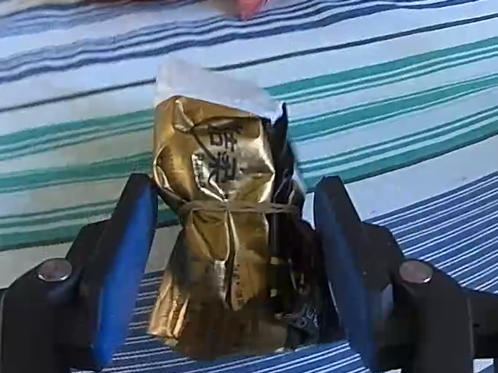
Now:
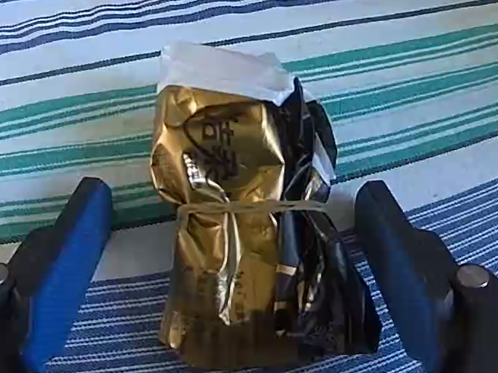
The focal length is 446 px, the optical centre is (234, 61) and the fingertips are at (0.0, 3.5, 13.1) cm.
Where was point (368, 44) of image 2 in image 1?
[321, 72]
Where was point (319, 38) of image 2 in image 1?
[275, 68]
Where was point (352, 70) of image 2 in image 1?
[307, 96]
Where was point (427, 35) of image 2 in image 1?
[379, 61]
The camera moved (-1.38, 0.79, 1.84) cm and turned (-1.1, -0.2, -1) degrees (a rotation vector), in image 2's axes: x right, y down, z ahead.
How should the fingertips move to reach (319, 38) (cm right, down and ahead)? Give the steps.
In image 1: (275, 68)
Lens distortion: small
Corrected for the turn = (275, 68) rotated by (1.1, 0.2, 1) degrees = (277, 60)
Shift in x = 277 - 319 = -42 px
Pixels from centre = 277 - 234 = 43 px
Depth = (focal length × move right - pixels from centre × move ahead) / shift = (446 × (-1.38) - 43 × 1.84) / (-42) = (-615.48 - 79.12) / (-42) = -694.6 / (-42) = 16.5 cm
Right of the camera = (x - centre x) × depth / focal length = (319 - 234) × 16.5 / 446 = 3.1 cm
Down from the camera = (y - centre y) × depth / focal length = (38 - 61) × 16.5 / 446 = -0.9 cm
Offset = (right, down, depth) - fingertips = (3.1, -0.9, 16.5) - (0.0, 3.5, 13.1) = (3.1, -4.4, 3.4) cm
Between the fingers? no
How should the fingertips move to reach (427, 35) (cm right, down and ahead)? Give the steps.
In image 1: (379, 61)
Lens distortion: too large to triangulate
Estimated depth ≈ 15.8 cm
Right of the camera ≈ 7.4 cm
Down from the camera ≈ -1.0 cm
Offset = (right, down, depth) - fingertips = (7.4, -1.0, 15.8) - (0.0, 3.5, 13.1) = (7.4, -4.5, 2.7) cm
Between the fingers? no
